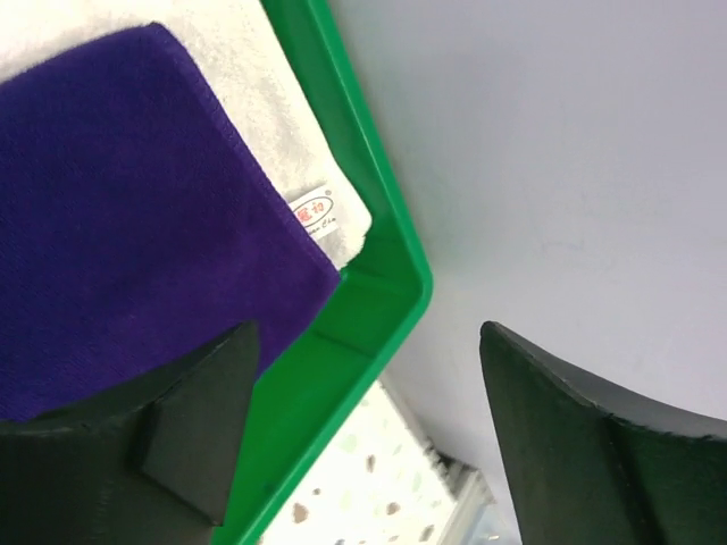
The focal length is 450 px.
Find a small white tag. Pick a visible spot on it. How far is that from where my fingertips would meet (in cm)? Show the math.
Where the fingertips would meet: at (368, 333), depth ≈ 14.9 cm
Small white tag: at (314, 209), depth ≈ 22.1 cm
Forward = object depth − fingertip depth = 22.1 − 14.9 = 7.2 cm
Right of the fingertips ≈ -2.8 cm
Down from the fingertips ≈ -5.2 cm
Straight-line distance = √(forward² + right² + down²) = √(7.2² + (-2.8)² + (-5.2)²) = 9.3 cm
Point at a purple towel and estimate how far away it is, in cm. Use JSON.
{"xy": [150, 237], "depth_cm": 16.3}
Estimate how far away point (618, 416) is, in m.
0.07
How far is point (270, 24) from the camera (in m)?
0.19
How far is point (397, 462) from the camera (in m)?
0.39
